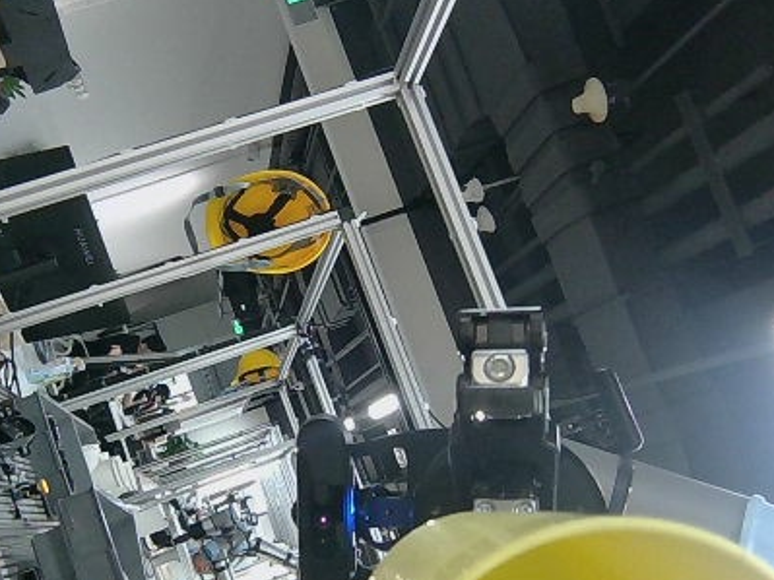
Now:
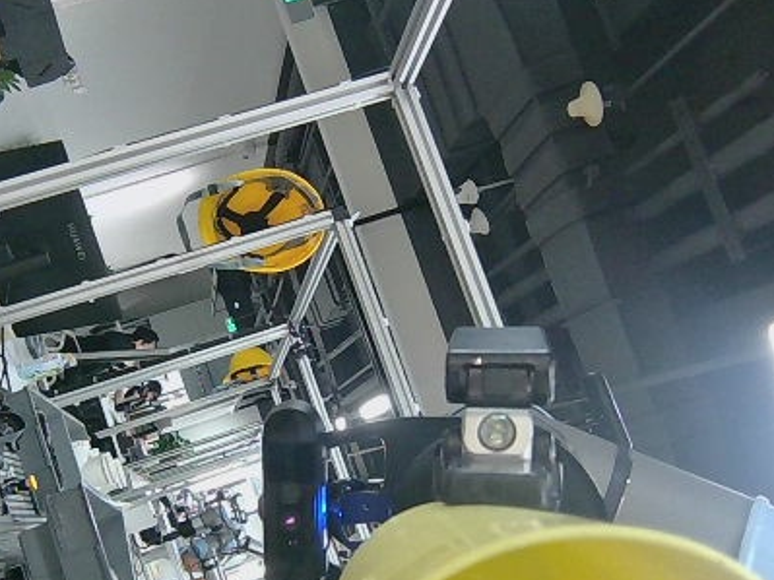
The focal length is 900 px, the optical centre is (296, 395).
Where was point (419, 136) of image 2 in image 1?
[425, 135]
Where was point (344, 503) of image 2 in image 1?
moved
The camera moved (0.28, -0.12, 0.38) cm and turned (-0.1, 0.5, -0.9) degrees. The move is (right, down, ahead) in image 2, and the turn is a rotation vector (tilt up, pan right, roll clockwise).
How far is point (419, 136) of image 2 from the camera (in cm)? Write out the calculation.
Same point in image 1: (425, 135)
Lens distortion: small
With the camera's turn undone = (425, 135) rotated by (0.1, -0.5, 0.9) degrees = (421, 136)
Disparity in x = 421 - 419 = 2 px, too small to triangulate
Estimated depth ≈ 130.7 cm
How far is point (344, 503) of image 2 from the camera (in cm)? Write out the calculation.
Same point in image 1: it moved, so can't triangulate
Estimated depth ≈ 35.3 cm
